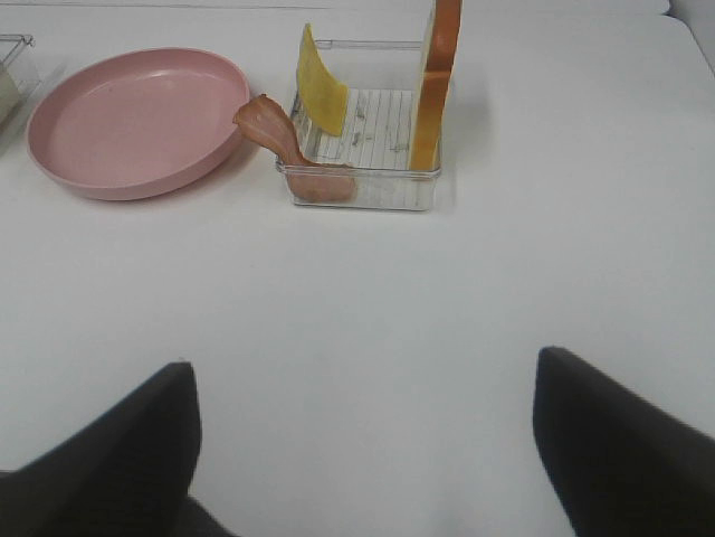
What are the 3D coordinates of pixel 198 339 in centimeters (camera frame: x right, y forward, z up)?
(-11.4, 39.9, -6.5)

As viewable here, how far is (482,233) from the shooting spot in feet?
1.48

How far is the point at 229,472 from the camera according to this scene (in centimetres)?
33.9

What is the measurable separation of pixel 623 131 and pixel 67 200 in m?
0.51

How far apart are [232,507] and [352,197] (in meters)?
0.25

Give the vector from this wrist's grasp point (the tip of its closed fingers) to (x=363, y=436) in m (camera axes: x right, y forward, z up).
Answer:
(0.003, 0.229, -0.086)

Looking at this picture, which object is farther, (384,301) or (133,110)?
(133,110)

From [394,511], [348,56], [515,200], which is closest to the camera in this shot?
[394,511]

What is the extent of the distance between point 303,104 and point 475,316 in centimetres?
24.5

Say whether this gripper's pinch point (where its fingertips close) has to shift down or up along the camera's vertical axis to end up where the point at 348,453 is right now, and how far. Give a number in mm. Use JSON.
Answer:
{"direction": "down", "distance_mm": 94}

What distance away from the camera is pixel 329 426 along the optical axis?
354 millimetres

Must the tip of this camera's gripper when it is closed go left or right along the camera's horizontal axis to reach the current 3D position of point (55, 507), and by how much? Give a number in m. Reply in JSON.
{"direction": "left", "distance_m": 0.037}

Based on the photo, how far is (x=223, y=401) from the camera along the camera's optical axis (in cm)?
36.8

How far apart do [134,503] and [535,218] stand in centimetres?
41.9

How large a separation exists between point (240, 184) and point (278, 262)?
0.10 metres

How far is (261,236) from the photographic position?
45.9cm

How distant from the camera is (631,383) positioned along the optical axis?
366 millimetres

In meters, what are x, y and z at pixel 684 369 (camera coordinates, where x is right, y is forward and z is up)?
(0.214, 0.371, -0.080)

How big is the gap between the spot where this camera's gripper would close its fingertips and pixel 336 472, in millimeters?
240

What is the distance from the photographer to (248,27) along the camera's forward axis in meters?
0.67

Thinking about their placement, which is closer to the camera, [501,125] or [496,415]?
[496,415]

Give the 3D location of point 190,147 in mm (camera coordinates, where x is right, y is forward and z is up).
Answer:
(-157, 525, 94)

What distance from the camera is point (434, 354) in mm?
384

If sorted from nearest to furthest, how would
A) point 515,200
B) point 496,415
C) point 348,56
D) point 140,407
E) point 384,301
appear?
point 140,407 → point 496,415 → point 384,301 → point 515,200 → point 348,56

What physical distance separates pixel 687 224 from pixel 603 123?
133mm

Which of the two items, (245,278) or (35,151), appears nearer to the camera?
(245,278)

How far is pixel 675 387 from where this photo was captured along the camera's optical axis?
1.192ft
